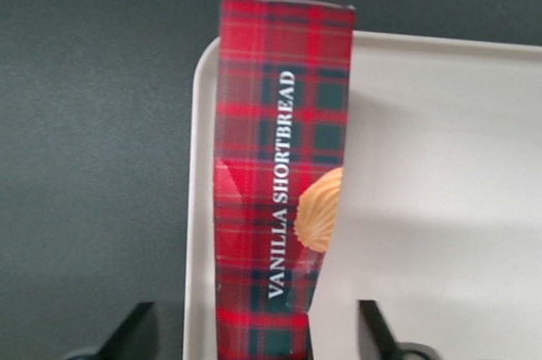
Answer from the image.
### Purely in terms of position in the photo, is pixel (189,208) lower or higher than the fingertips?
higher

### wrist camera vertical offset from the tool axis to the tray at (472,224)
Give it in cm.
1.5 cm up

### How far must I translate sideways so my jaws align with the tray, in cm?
12.4 cm right

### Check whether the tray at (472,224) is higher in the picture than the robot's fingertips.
yes

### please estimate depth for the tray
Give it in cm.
approx. 23.3 cm

